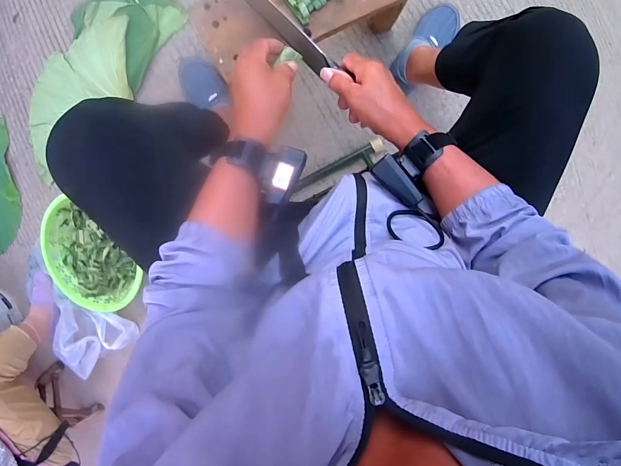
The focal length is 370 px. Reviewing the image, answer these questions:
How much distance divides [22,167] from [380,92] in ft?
3.389

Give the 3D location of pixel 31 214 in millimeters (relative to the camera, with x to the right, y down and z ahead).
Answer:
(-835, -45, 877)

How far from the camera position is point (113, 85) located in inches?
28.96

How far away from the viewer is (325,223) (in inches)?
17.05

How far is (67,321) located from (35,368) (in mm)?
395

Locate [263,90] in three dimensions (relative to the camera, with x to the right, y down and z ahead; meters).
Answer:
(-0.051, -0.162, 0.394)

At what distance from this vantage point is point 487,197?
1.206ft

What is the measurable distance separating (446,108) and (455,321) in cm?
69.3

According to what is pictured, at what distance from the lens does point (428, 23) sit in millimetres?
664

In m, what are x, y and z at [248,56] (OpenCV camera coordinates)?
(-0.070, -0.212, 0.401)

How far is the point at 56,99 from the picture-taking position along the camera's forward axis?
2.528 ft

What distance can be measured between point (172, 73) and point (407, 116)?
613 millimetres

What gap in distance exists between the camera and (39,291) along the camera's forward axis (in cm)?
88.8

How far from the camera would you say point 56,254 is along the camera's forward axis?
0.830m

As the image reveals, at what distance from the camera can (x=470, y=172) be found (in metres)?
0.387

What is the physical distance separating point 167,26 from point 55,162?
550mm

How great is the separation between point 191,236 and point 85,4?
0.845m

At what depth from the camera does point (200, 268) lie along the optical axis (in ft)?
1.124
